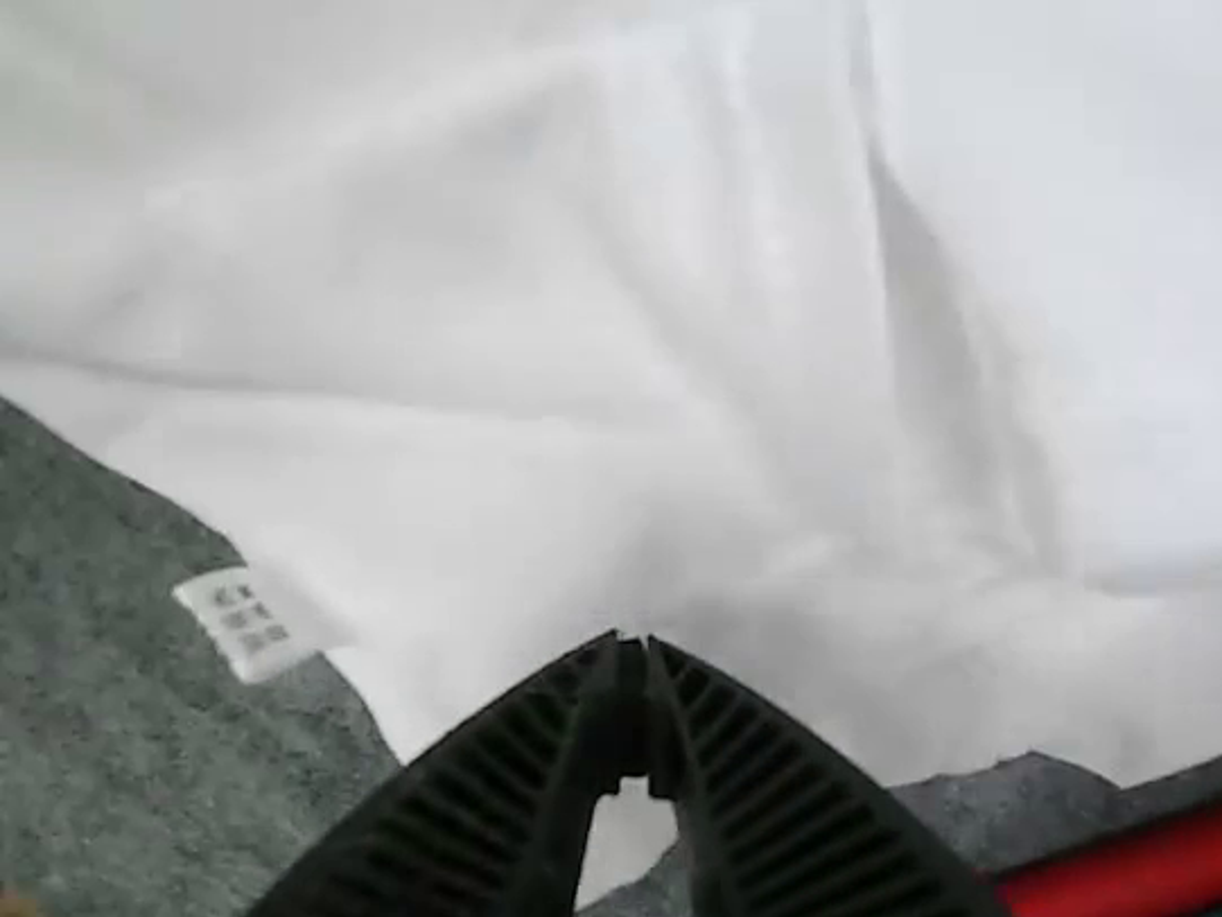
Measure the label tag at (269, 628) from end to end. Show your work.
True span ≈ 2.0 cm
Endpoints: (223, 570), (295, 662)
Span in pixels = sqrt((295 - 223)^2 + (662 - 570)^2) = 117 px
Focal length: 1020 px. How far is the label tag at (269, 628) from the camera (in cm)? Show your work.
Depth = focal length * true span / span in pixels = 1020 * 2.0 / 117 = 17.4 cm
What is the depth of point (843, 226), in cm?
13.1
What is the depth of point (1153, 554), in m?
0.15
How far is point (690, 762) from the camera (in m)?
0.11
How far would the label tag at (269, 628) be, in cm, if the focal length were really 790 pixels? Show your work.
Depth = focal length * true span / span in pixels = 790 * 2.0 / 117 = 13.5 cm
